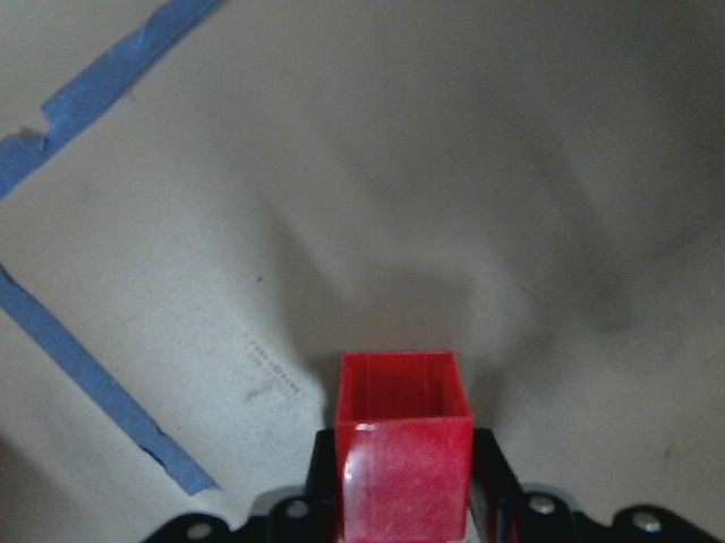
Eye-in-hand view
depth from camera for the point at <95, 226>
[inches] 5 inches.
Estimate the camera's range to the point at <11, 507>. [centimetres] 17 centimetres.
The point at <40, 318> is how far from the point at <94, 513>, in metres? 0.07 metres.
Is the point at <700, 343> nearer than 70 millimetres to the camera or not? No.
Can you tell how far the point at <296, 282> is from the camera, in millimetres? 139 millimetres.
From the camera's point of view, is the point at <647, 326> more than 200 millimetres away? No.
